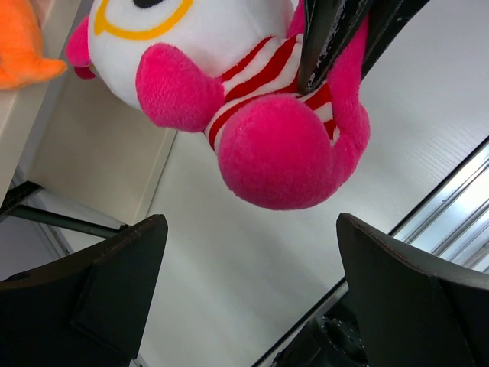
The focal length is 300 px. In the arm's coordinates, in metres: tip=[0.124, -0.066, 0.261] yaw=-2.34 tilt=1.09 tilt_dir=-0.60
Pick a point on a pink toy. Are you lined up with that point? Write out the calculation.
Pink toy: at (287, 147)
Going straight down, the gripper lands at: (310, 235)
Offset right in the image ~ 0.030 m, ignoring height (the point only appears left of the landing spot because of the viewpoint)
Offset up in the image ~ 0.018 m
Image right, in the arm's axes = (cos(yaw), sin(yaw)) = (cos(-2.34), sin(-2.34)) = (-0.696, -0.718)
Image up, in the arm's axes = (-sin(yaw), cos(yaw)) = (0.718, -0.696)
Move = offset right * image right + offset up * image up = 0.030 * (-0.696, -0.718) + 0.018 * (0.718, -0.696) = (-0.008, -0.034) m
Goal = tip + move = (0.124, -0.066) + (-0.008, -0.034) = (0.116, -0.100) m
Distance to move = sqrt((-0.008)**2 + (-0.034)**2) = 0.035 m
Lined up (within 0.02 m)? 0.035 >= 0.02, so no
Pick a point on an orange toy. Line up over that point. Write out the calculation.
Orange toy: at (24, 66)
Going straight down, the gripper lands at: (310, 235)
Offset right in the image ~ -0.178 m
Offset up in the image ~ 0.120 m
Image right, in the arm's axes = (cos(yaw), sin(yaw)) = (cos(-2.34), sin(-2.34)) = (-0.696, -0.718)
Image up, in the arm's axes = (-sin(yaw), cos(yaw)) = (0.718, -0.696)
Move = offset right * image right + offset up * image up = -0.178 * (-0.696, -0.718) + 0.120 * (0.718, -0.696) = (0.210, 0.044) m
Goal = tip + move = (0.124, -0.066) + (0.210, 0.044) = (0.334, -0.022) m
Distance to move = sqrt(0.210**2 + 0.044**2) = 0.215 m
Lined up already (within 0.02 m)? 0.215 >= 0.02, so no
